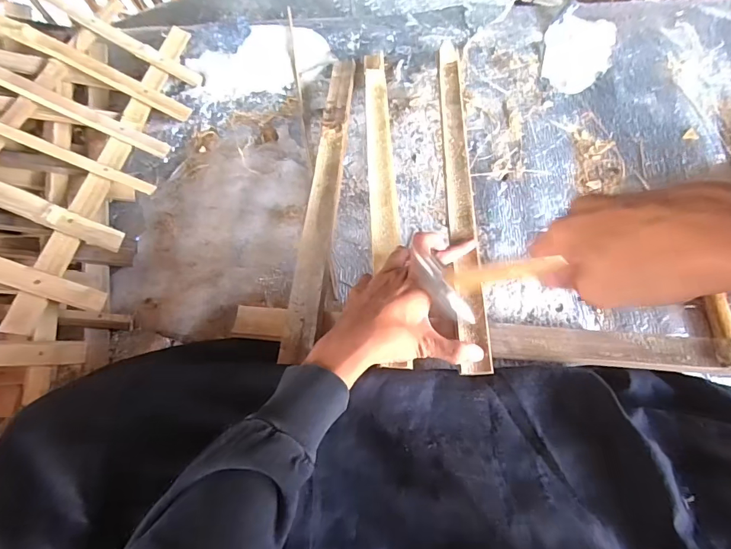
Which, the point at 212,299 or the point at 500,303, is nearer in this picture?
the point at 500,303

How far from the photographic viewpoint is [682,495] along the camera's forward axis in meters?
0.349

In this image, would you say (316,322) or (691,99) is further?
(691,99)

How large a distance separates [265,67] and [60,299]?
451mm

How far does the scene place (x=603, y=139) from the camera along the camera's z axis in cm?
63.5

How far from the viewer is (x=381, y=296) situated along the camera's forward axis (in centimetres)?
42.2

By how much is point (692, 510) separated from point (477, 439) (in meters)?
0.172

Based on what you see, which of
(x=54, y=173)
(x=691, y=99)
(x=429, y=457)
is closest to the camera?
(x=429, y=457)

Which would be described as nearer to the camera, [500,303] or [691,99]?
[500,303]

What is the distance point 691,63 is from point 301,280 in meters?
0.677

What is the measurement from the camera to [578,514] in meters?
0.352

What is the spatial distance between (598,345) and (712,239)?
236 mm

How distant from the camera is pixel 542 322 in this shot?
1.510 ft

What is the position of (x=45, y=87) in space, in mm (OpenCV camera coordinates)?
(-418, -244, 564)

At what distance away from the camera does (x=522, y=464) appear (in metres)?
0.378

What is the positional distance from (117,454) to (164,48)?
0.609 metres

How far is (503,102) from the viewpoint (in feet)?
2.171

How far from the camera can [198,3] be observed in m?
0.851

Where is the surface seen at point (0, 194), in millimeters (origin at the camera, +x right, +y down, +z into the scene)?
(-409, -89, 484)

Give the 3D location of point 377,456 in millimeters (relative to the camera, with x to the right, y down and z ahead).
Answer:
(11, 163, 386)

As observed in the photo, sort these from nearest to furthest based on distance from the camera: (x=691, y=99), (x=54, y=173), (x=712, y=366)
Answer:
(x=712, y=366)
(x=54, y=173)
(x=691, y=99)

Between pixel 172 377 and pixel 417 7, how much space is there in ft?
2.849

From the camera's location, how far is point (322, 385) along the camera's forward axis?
1.153 feet
